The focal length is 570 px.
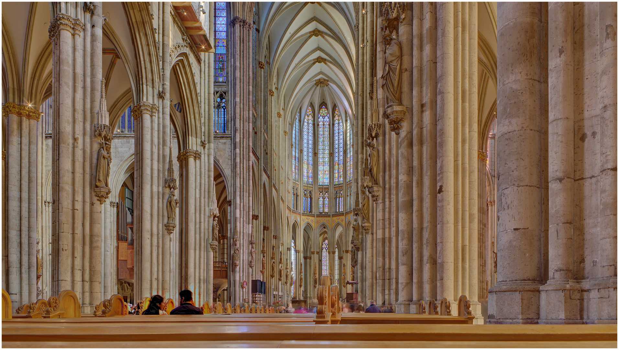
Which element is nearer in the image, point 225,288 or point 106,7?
point 106,7

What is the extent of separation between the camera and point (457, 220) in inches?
357

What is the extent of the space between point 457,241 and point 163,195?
41.0 feet

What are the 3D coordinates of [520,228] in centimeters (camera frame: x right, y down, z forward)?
(180, 45, 484)

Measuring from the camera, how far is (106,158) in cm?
1318

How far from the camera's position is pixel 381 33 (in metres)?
15.3

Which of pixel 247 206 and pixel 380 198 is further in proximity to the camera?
pixel 247 206

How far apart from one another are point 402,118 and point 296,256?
4292cm

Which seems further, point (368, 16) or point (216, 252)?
point (216, 252)

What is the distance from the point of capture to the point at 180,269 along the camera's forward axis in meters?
22.5

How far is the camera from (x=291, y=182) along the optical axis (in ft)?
168

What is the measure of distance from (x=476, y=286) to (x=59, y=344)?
25.8ft

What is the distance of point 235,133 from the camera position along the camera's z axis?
29828 mm

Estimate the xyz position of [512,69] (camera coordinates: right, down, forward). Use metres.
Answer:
(1.84, -0.96, 5.13)

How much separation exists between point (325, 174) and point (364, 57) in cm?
2888

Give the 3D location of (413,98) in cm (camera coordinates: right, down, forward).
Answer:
(183, -135, 997)

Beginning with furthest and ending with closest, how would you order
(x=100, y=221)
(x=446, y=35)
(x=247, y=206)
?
(x=247, y=206)
(x=100, y=221)
(x=446, y=35)

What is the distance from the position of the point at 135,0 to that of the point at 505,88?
14.5 meters

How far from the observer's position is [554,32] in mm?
4770

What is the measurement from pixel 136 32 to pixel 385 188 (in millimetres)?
9174

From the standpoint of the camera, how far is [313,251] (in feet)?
175

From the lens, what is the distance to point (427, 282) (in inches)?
362

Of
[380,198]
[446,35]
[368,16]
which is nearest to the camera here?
[446,35]
